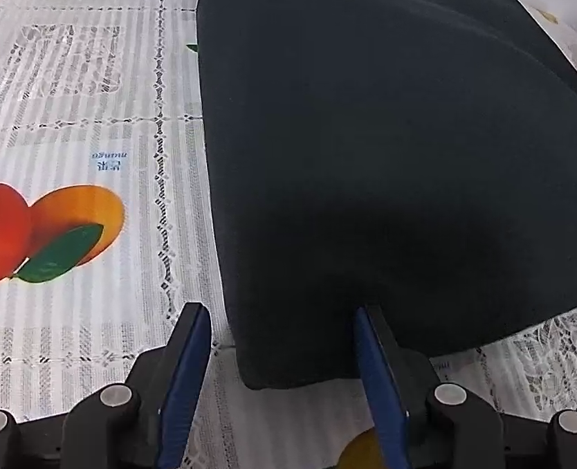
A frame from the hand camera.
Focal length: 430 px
### what is distance of the black folded garment at 414,169 to the camera
Give it in meters. Round it.
approx. 0.15 m

### what depth is the fruit-print cloth at 26,113 at
Give it in meters. Round it.
approx. 0.19 m

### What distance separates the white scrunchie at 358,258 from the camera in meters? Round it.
There isn't a white scrunchie in this view.

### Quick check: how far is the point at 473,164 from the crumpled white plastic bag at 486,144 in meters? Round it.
There isn't a crumpled white plastic bag in this view.

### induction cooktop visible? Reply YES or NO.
NO

